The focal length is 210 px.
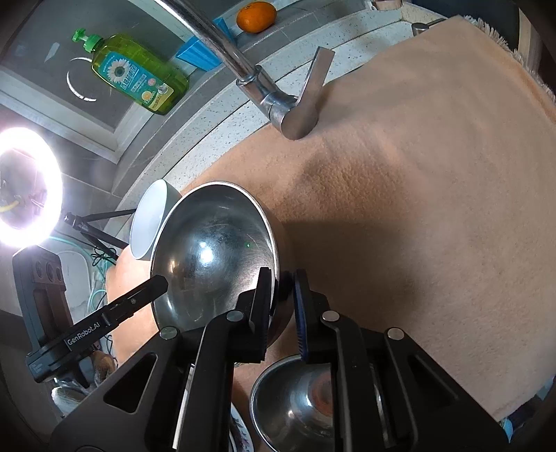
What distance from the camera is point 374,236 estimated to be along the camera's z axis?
0.156 meters

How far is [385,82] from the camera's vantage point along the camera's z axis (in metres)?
0.177

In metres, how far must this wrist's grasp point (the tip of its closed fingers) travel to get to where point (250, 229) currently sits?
0.052

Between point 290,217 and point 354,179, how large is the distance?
2.65 inches

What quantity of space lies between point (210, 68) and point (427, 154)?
1.207ft

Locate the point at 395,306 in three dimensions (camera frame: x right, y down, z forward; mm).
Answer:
(86, 64, 133)

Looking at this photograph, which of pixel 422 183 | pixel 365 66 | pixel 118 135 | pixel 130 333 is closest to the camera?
pixel 422 183

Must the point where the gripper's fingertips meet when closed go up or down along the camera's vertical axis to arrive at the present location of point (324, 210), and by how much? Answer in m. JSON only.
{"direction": "up", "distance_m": 0.045}

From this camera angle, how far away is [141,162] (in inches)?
15.24

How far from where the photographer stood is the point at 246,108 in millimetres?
347

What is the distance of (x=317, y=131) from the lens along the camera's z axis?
0.205 m

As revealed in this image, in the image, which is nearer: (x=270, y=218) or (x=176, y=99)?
(x=270, y=218)

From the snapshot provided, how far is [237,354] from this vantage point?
66 millimetres

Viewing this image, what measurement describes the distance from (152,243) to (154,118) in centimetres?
33.9

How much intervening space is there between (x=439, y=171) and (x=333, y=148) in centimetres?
10.1

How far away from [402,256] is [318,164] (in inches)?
4.40

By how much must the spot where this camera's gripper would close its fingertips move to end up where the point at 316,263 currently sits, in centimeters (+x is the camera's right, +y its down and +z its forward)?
(3.0, -0.1, 4.4)

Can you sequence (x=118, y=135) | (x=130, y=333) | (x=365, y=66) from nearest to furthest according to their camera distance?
(x=365, y=66) < (x=130, y=333) < (x=118, y=135)

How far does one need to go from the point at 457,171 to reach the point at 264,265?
177mm

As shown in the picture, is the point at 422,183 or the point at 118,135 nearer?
the point at 422,183

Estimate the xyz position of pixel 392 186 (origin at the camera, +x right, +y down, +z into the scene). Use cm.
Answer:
(9.3, -2.8, 15.7)

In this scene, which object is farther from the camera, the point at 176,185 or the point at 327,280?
the point at 176,185

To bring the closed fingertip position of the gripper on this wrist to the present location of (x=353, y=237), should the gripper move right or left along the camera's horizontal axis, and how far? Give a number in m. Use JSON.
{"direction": "right", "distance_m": 0.058}

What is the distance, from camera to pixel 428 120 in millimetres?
148

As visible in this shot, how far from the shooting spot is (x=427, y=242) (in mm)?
133

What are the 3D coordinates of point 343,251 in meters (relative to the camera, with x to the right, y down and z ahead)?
(0.051, 0.025, 0.165)

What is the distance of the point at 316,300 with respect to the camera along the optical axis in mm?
92
